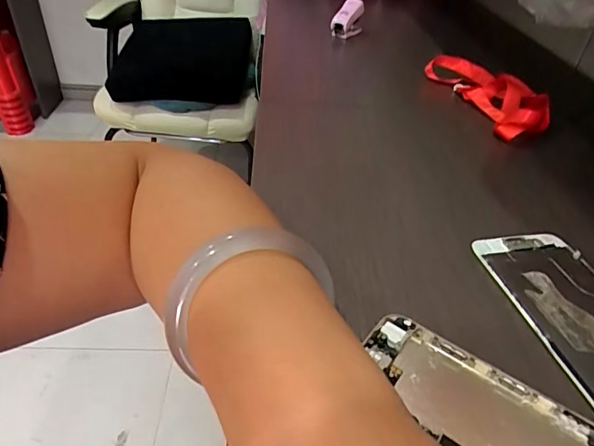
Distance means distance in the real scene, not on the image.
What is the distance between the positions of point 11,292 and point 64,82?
211.2cm

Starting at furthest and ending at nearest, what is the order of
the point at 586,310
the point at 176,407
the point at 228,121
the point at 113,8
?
1. the point at 113,8
2. the point at 228,121
3. the point at 176,407
4. the point at 586,310

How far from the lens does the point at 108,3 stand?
1763mm

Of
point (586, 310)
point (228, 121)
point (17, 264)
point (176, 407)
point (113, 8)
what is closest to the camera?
point (17, 264)

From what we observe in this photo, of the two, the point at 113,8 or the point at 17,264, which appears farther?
the point at 113,8

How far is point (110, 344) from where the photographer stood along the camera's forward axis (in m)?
1.164

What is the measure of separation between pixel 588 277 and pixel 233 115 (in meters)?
1.244

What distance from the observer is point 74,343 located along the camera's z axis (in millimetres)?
1154

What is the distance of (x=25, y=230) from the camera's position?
0.644ft

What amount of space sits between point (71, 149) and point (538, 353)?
0.266 m

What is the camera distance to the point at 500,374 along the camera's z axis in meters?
0.202

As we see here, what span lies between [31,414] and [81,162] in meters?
1.055

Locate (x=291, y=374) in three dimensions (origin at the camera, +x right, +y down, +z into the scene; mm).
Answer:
(-1, 41, 121)

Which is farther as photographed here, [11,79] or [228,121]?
[11,79]

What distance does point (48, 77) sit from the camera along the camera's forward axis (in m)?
1.939

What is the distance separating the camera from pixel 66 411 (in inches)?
41.12

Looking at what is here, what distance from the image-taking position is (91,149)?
0.249 m

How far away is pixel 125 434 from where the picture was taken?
3.331 feet

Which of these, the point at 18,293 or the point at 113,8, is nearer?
the point at 18,293

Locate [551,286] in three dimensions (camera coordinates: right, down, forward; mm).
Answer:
(144, 36, 250)

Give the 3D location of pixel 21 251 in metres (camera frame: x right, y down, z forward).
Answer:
(-0.122, 0.012, 0.196)

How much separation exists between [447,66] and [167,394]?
994 millimetres

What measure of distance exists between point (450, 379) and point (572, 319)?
82 millimetres
